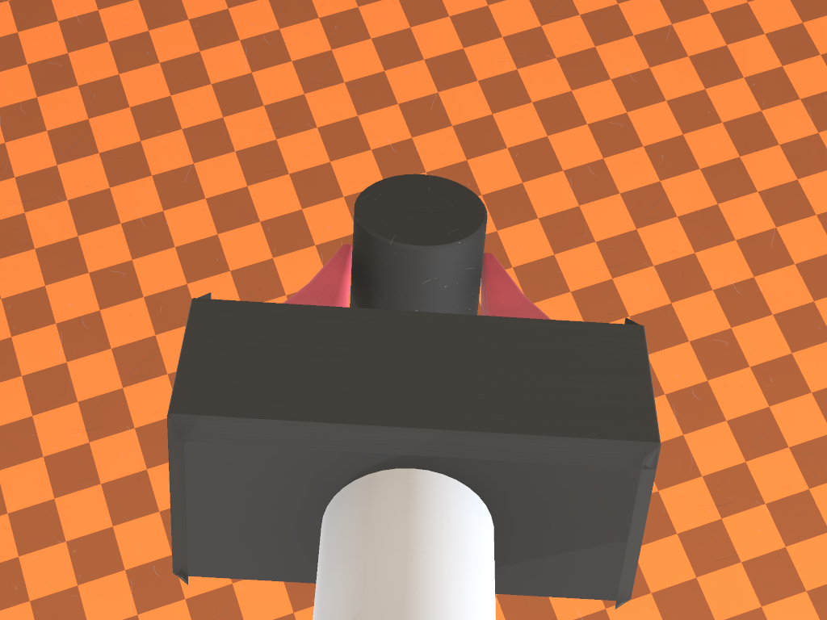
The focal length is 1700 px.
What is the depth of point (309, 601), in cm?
148.4
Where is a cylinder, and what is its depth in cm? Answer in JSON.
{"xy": [417, 246], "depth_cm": 51.7}
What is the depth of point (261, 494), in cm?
44.4
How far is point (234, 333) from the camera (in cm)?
46.2
